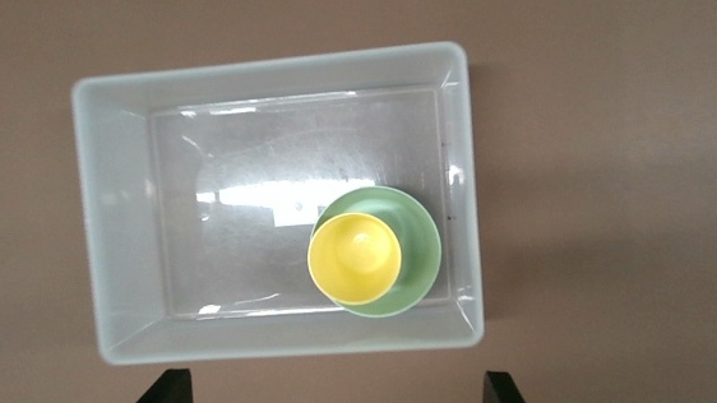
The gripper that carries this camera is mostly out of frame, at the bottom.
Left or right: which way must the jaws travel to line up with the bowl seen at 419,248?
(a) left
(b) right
(b)
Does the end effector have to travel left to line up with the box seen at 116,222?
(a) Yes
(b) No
(a)
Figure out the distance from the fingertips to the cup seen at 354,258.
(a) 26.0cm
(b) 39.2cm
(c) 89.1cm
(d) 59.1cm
(a)
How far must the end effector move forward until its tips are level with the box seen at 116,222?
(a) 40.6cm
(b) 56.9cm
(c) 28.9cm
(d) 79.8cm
(c)
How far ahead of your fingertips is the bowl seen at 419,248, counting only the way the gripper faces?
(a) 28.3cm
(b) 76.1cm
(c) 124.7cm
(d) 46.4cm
(a)
